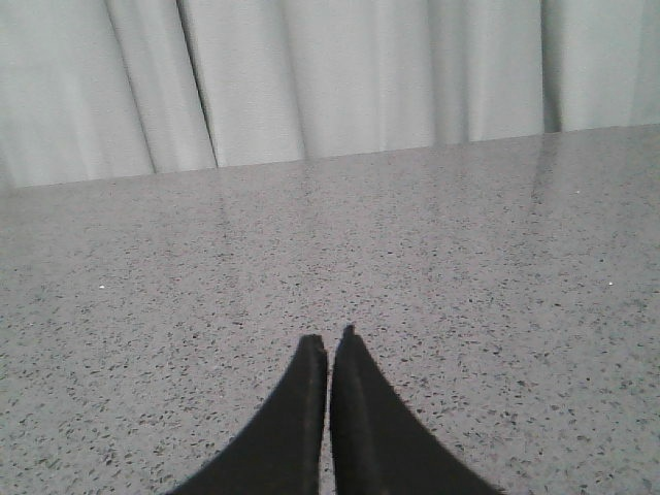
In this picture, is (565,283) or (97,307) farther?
(97,307)

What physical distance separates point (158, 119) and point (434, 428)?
1.595 ft

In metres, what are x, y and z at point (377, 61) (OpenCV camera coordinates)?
(0.052, -0.182, 0.561)

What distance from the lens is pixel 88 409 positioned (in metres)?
0.238

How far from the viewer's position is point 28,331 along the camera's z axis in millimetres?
307

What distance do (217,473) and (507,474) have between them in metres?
0.158

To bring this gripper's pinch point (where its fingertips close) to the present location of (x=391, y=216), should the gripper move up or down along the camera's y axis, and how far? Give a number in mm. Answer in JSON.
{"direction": "up", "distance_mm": 42}

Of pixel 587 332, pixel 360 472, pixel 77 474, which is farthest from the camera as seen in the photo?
pixel 587 332

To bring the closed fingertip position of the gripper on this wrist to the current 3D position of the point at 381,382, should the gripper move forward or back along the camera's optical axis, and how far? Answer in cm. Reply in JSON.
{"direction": "back", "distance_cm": 2.5}

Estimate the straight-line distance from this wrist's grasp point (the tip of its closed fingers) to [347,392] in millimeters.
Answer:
28

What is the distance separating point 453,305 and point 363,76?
360mm

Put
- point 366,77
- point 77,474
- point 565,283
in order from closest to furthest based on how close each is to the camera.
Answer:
point 77,474
point 565,283
point 366,77

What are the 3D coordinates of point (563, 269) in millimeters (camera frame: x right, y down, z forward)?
(145, 27, 319)

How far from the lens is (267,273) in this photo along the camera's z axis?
1.139ft

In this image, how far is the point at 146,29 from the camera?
0.540 meters

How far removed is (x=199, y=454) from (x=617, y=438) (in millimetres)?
165

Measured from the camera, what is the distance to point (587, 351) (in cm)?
24.7

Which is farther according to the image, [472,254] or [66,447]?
[472,254]

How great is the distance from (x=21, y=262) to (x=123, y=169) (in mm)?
214

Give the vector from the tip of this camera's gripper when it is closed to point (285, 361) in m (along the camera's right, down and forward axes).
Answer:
(-0.023, 0.035, 0.142)

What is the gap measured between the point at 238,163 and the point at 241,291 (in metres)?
0.301

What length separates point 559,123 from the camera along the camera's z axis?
0.629 metres

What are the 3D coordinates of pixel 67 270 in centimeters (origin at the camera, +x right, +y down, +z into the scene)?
(-19.5, 3.2, 37.9)

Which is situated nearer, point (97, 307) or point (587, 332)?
point (587, 332)

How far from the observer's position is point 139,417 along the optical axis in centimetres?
23.1

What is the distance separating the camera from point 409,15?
54.5 cm

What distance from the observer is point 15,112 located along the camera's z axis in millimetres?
560
